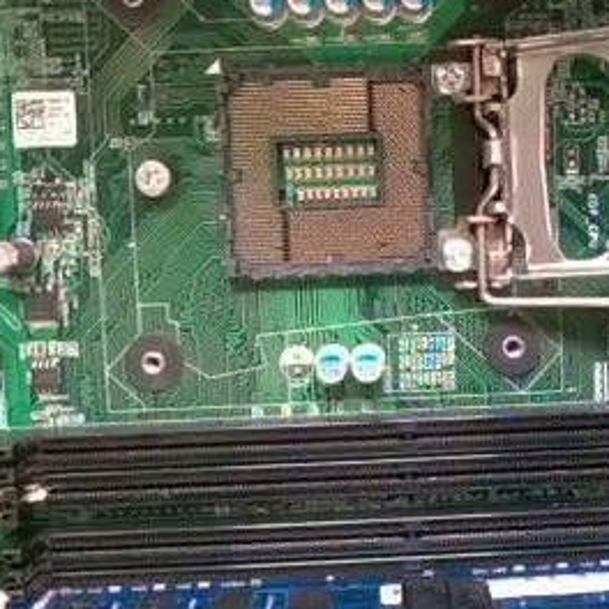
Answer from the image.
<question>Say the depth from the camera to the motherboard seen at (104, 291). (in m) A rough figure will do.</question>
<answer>About 0.19 m.</answer>
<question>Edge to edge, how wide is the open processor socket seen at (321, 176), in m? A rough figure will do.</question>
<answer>About 0.04 m.</answer>
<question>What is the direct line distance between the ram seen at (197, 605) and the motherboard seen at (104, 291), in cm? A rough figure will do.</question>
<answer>About 7 cm.</answer>
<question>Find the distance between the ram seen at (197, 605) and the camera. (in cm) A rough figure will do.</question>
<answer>About 18 cm.</answer>
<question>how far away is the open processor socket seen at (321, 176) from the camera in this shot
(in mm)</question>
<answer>About 187 mm.</answer>
